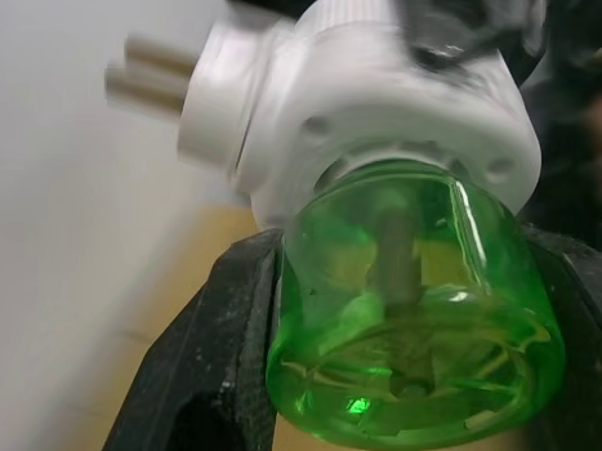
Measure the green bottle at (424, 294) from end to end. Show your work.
Real size ≈ 4.5 cm
Edge pixels: (405, 450), (440, 171)
Size in the image = √((440 − 405)² + (450 − 171)²) = 281 px
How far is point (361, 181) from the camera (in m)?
0.079
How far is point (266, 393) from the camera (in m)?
0.071
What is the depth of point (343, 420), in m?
0.077
